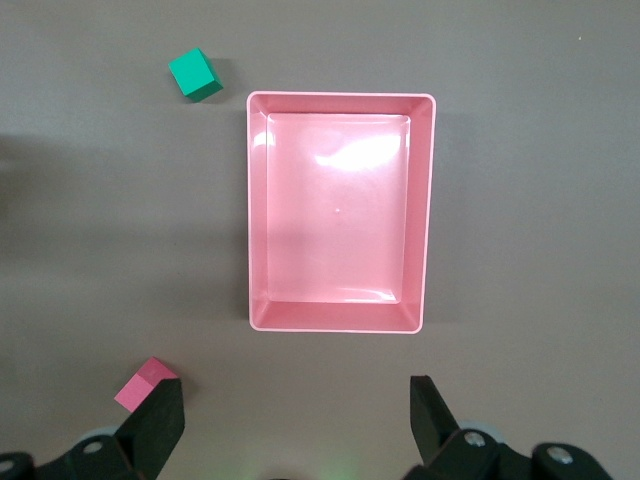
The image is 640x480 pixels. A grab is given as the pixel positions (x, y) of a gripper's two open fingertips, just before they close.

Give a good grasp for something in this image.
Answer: [[178, 52], [217, 102]]

